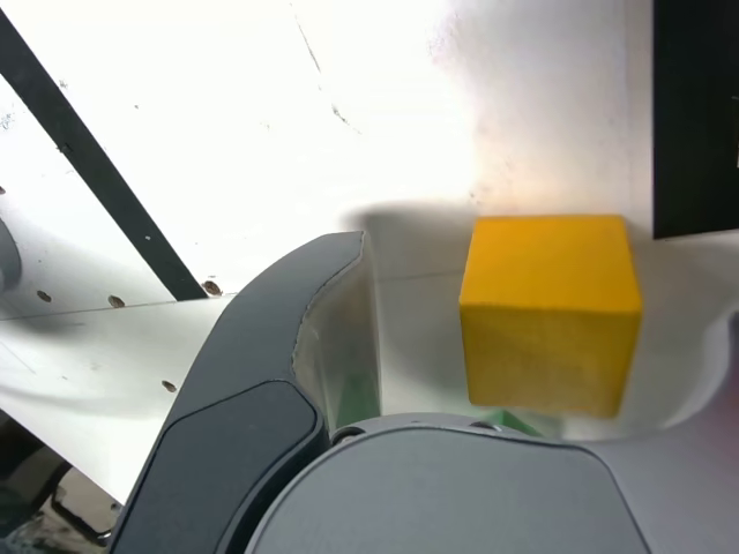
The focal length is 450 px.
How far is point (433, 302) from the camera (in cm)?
16.4
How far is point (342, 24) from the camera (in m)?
0.114
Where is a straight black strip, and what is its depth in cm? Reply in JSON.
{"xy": [21, 68], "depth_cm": 14.9}
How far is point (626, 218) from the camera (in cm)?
12.5
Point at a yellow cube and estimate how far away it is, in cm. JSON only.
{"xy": [550, 300], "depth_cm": 10.5}
